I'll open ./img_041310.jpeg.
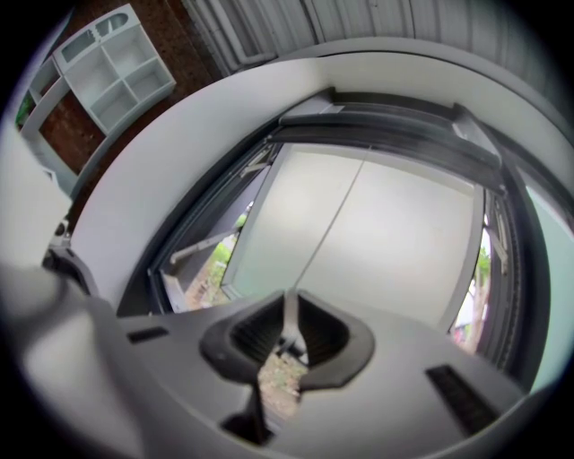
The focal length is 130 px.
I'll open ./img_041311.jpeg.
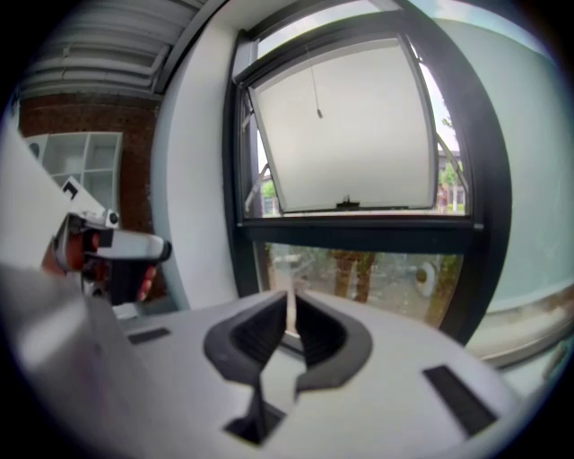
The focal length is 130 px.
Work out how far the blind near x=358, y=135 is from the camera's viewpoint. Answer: 48.9 centimetres
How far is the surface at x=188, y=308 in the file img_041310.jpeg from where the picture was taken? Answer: 32.9 centimetres
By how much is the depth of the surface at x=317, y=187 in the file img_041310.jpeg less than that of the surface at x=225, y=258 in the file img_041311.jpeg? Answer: 10.3 centimetres
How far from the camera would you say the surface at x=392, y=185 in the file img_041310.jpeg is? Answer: 37.7 centimetres
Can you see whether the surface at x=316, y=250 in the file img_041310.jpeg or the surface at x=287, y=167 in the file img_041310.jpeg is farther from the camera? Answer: the surface at x=287, y=167 in the file img_041310.jpeg
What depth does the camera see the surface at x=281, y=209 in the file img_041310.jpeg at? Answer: 55.0 centimetres
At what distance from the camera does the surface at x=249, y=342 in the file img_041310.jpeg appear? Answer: 6.3 centimetres
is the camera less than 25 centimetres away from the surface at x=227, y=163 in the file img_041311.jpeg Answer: nope
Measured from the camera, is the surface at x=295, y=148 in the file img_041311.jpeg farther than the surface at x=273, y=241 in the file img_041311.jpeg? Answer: yep
